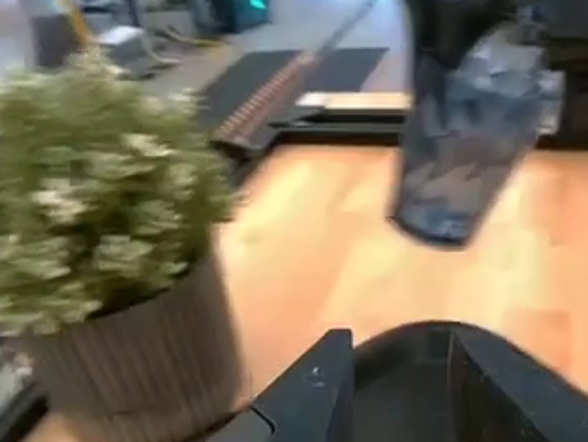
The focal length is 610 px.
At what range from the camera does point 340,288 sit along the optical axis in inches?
19.92

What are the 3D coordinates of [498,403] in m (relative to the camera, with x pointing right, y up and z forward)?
(0.026, -0.023, 0.074)

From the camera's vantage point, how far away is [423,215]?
0.400 meters

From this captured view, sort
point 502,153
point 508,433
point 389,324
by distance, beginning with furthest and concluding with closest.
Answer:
point 389,324
point 502,153
point 508,433

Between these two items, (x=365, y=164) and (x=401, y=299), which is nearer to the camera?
(x=401, y=299)

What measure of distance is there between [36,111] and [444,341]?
293mm

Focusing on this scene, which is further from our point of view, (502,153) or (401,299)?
(401,299)

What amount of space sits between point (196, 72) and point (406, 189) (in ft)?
11.399

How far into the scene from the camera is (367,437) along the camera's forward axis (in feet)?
1.208

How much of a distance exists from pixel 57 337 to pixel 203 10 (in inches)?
168.67

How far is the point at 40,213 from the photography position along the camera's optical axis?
0.997 feet

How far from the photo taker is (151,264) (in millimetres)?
320

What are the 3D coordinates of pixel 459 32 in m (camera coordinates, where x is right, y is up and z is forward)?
(0.103, 0.116, 0.376)

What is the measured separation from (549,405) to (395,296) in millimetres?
422

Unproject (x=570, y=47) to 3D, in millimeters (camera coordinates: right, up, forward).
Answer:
(289, 180, 623)

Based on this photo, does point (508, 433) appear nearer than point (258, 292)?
Yes

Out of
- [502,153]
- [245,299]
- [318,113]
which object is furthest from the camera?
[318,113]

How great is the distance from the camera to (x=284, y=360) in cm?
44.5

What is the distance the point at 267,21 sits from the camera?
4.540 metres

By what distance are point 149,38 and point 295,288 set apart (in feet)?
13.128

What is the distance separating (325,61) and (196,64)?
2.751ft

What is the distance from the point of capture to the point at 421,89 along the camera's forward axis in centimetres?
39.2

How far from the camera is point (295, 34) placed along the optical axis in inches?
162.74
